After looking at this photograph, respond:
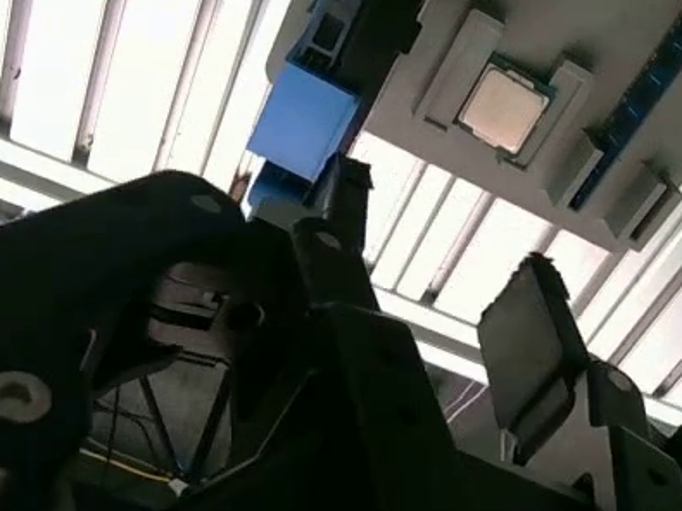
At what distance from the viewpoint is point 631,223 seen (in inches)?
12.64

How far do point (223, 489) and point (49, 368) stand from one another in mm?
21

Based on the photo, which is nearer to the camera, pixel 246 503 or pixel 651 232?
pixel 246 503

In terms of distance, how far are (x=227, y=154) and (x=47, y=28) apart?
0.327 feet

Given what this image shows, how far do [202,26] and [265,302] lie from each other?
254mm

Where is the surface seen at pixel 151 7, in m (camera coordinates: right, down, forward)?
(-0.087, -0.114, 0.327)

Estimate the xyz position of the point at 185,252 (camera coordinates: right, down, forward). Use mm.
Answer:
(-22, 0, 99)

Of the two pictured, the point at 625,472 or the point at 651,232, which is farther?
the point at 651,232

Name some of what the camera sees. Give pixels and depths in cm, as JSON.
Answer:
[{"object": "holder", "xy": [656, 30], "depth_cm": 29.8}]

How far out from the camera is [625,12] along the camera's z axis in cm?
29.6

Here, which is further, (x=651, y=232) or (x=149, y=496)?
(x=149, y=496)

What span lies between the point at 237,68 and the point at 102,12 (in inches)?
2.58

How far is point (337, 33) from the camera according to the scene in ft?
0.559

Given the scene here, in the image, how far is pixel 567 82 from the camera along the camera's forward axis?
305 millimetres

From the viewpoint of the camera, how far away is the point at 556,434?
112 mm

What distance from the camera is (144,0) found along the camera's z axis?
32.6 centimetres

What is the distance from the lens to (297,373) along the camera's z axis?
0.093m

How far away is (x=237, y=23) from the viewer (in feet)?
1.070
